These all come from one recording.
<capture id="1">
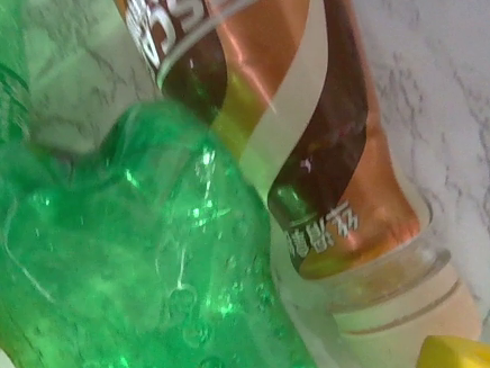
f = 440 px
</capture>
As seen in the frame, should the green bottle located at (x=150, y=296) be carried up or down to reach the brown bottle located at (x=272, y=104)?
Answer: up
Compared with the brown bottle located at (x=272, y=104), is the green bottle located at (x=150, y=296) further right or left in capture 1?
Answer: left
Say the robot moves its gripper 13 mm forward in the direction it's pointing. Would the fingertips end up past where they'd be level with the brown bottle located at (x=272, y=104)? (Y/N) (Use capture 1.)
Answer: N
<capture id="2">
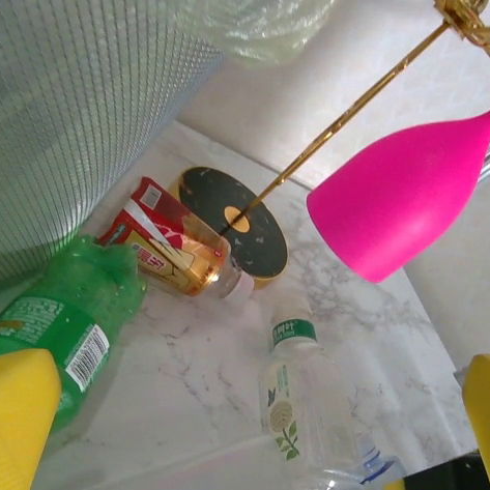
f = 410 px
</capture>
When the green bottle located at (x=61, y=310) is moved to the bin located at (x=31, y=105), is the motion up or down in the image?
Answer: up
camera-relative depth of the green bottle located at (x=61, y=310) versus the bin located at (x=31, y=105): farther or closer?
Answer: farther
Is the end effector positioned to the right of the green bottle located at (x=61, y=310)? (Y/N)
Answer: Y
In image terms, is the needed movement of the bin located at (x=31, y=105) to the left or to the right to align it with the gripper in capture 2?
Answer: right
